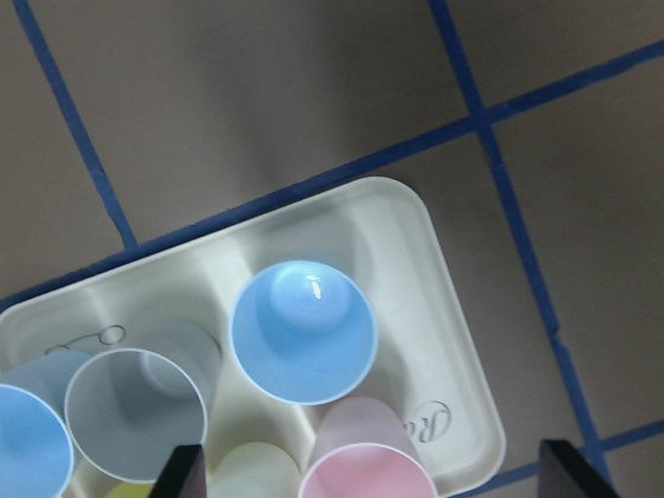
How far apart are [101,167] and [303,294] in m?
0.15

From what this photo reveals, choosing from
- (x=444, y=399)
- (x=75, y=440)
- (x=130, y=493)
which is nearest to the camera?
(x=75, y=440)

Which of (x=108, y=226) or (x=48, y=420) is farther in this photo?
(x=108, y=226)

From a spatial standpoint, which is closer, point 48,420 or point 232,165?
point 48,420

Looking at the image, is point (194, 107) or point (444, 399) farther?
point (444, 399)

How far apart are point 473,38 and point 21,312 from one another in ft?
1.12

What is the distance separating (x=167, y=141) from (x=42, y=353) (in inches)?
6.63

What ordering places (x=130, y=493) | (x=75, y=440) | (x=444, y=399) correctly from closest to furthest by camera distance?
(x=75, y=440)
(x=130, y=493)
(x=444, y=399)

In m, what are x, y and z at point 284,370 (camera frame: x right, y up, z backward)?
(-0.028, -0.071, -0.316)

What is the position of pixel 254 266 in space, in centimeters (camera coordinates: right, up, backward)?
(-5.1, -1.2, -36.0)

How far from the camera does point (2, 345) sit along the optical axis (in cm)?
36.5

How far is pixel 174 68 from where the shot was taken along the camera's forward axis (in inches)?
13.51

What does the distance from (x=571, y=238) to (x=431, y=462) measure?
18.0cm

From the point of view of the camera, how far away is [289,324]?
35.8cm

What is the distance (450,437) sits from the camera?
1.239 ft

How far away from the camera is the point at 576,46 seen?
1.113 ft

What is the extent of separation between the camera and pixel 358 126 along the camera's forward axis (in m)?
0.35

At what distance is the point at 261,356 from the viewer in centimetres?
31.1

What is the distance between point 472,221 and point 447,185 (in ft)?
0.10

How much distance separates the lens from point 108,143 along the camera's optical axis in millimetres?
351

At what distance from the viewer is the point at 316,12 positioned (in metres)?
0.34

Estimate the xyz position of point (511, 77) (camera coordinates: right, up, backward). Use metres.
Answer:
(0.111, 0.107, -0.342)

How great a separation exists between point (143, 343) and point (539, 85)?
283 millimetres
